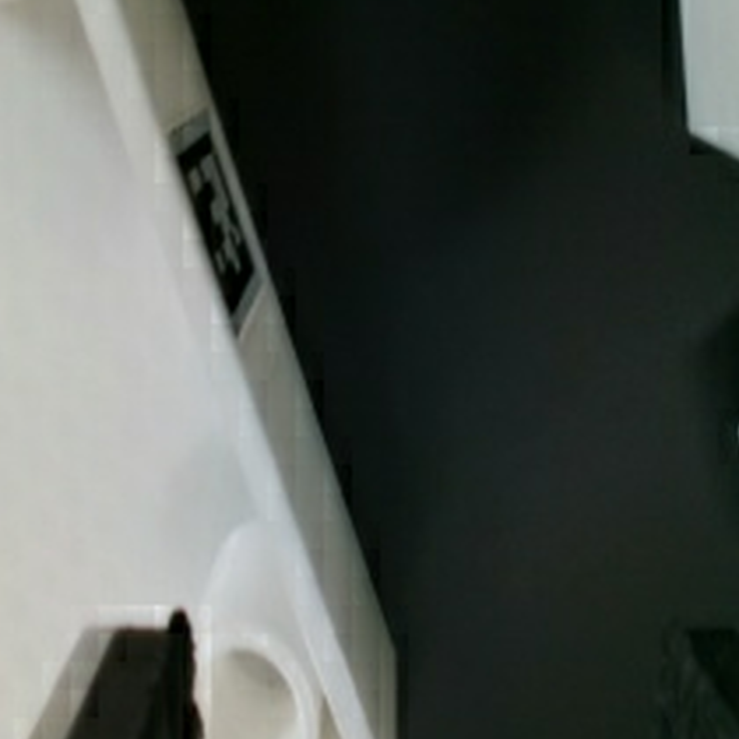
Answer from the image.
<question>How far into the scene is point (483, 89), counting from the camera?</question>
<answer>About 0.127 metres from the camera.</answer>
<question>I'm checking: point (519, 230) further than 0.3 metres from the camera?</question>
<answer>Nope.</answer>
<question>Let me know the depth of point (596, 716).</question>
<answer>The depth is 0.161 metres.</answer>
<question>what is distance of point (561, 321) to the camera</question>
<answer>0.137 metres from the camera.</answer>
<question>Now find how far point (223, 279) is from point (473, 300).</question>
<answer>Just about 0.060 metres.</answer>
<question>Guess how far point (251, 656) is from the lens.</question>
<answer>The depth is 0.138 metres.</answer>
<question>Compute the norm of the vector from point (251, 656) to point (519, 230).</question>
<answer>About 0.088 metres.</answer>
